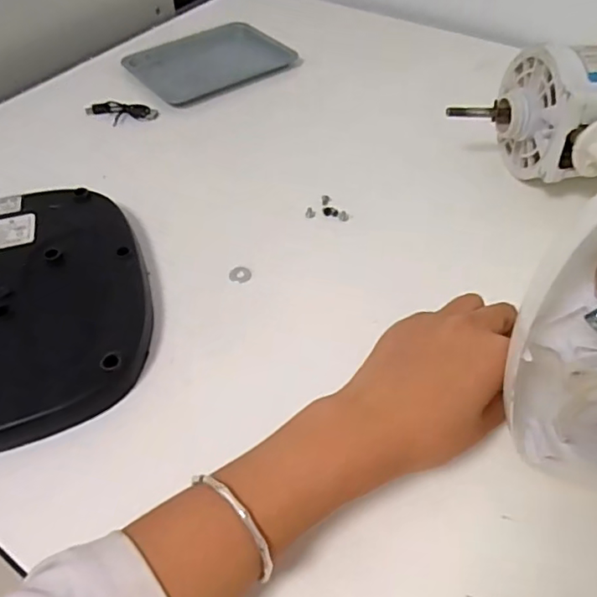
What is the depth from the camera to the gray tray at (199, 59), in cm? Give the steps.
Edge pixels: (121, 62), (298, 56)
Actual size across the view ≈ 20.1 cm
Size in the image = √((298 − 121)² + (62 − 56)²) = 177 px
Focal length ≈ 550 px
Depth = focal length × actual size / size in the image = 550 × 20.1 / 177 = 62.5 cm
